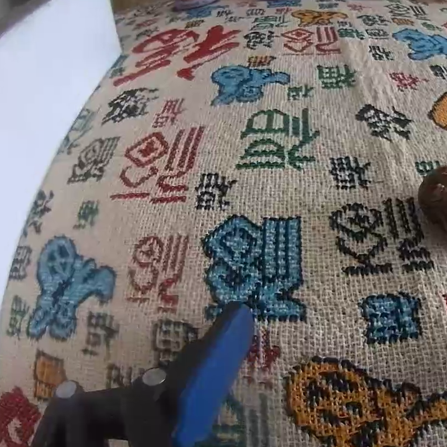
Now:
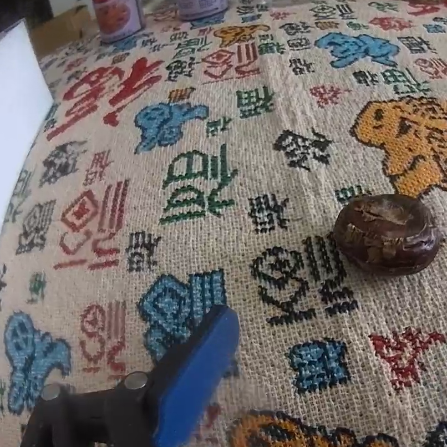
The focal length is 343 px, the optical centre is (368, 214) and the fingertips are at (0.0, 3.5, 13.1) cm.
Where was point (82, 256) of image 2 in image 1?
[145, 190]
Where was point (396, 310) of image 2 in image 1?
out of view
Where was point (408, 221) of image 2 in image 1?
out of view
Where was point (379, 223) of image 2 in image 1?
out of view
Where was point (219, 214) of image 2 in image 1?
[299, 168]
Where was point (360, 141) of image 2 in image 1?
[438, 125]
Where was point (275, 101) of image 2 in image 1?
[357, 78]
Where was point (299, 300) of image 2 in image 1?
[376, 254]
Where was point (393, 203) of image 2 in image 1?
out of view
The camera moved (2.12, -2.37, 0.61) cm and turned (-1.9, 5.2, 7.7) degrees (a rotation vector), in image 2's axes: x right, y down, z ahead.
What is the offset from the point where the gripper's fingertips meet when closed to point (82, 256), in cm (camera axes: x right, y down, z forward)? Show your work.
In image 1: (145, 190)
Lens distortion: too large to triangulate
Depth by eye: about 13.6 cm
Right of the camera: about -15.3 cm
Down from the camera: about 2.3 cm
Offset = (right, down, depth) - fingertips = (-15.3, 2.3, 13.6) - (0.0, 3.5, 13.1) = (-15.3, -1.2, 0.5) cm
Would closing now pinch that exact spot? no
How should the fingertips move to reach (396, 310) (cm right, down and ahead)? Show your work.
In image 1: out of view, so can't triangulate
Depth by eye: about 13.9 cm
Right of the camera = (x - centre x) * depth / focal length = (396 - 368) * 13.9 / 343 = 1.1 cm
Down from the camera = (y - centre y) * depth / focal length = (310 - 214) * 13.9 / 343 = 3.9 cm
Offset = (right, down, depth) - fingertips = (1.1, 3.9, 13.9) - (0.0, 3.5, 13.1) = (1.1, 0.4, 0.8) cm
Would closing now pinch that exact spot? maybe
